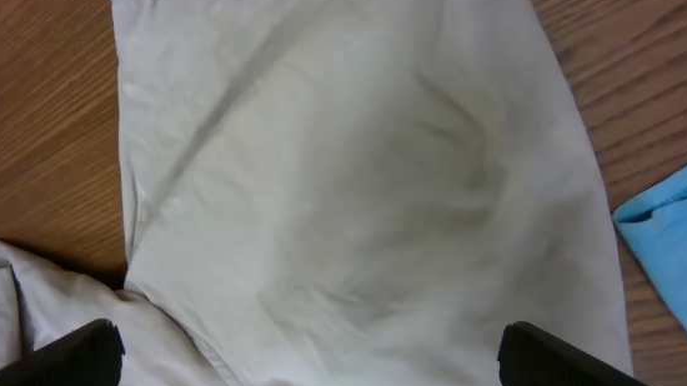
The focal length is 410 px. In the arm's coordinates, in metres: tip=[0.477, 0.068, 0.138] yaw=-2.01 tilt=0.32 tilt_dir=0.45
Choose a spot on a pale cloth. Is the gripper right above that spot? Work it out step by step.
Pale cloth: at (367, 220)
Going straight down, the gripper lands at: (374, 199)
Error right in the image ≈ -0.003 m
Error up in the image ≈ -0.012 m
Image right, in the arm's axes = (cos(yaw), sin(yaw)) = (cos(-2.01), sin(-2.01)) = (-0.425, -0.905)
Image up, in the arm's axes = (-sin(yaw), cos(yaw)) = (0.905, -0.425)
Move = error right * image right + error up * image up = -0.003 * (-0.425, -0.905) + (-0.012) * (0.905, -0.425) = (-0.010, 0.008) m
Goal = tip + move = (0.477, 0.068) + (-0.010, 0.008) = (0.467, 0.076) m
Length of the move = sqrt((-0.010)^2 + 0.008^2) = 0.013 m
Lined up (within 0.02 m)? 0.013 < 0.02, so yes
